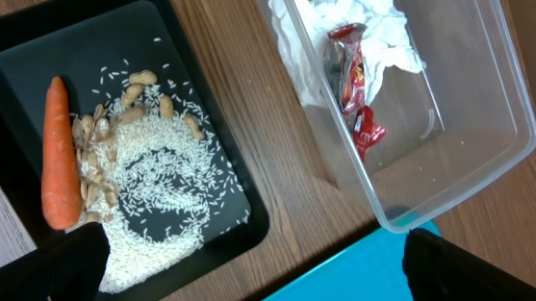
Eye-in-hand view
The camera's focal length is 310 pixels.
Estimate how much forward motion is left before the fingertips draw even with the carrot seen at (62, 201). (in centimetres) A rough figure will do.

14 centimeters.

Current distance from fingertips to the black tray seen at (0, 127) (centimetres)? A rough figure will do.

29 centimeters.

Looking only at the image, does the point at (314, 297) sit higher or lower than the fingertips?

Lower.

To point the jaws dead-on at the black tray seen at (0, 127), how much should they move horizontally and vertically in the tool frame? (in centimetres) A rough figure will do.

23 centimeters to the left / 5 centimeters down.

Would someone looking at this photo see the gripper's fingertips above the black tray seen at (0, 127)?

No.

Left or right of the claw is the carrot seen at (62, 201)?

Left.

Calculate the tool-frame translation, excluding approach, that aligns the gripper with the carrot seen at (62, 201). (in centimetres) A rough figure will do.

17 centimeters to the left / 10 centimeters down.

